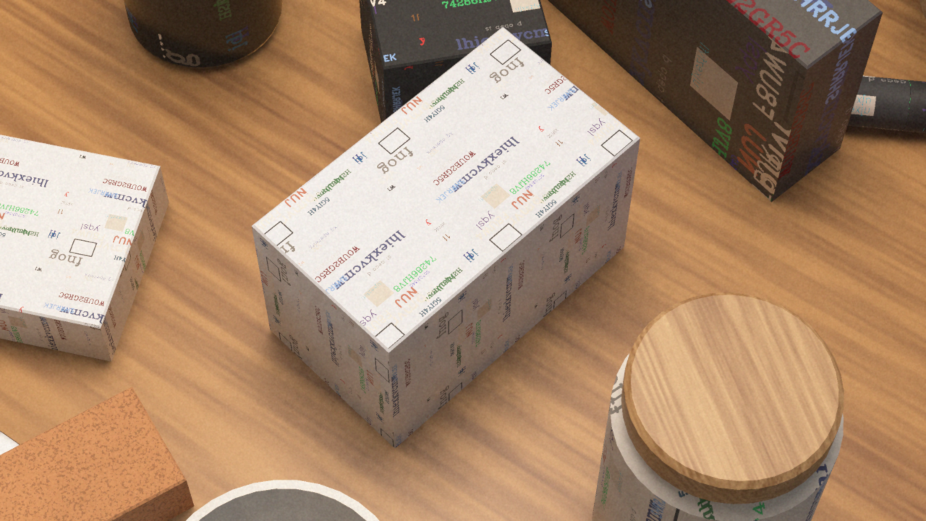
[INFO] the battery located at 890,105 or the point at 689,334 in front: the point at 689,334
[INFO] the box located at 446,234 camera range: 66.9 centimetres
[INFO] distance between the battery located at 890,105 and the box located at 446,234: 21.3 centimetres
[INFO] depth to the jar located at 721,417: 58.3 centimetres
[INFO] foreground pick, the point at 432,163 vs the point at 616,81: the point at 432,163
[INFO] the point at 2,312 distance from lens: 71.5 centimetres
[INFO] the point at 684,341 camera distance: 59.6 centimetres
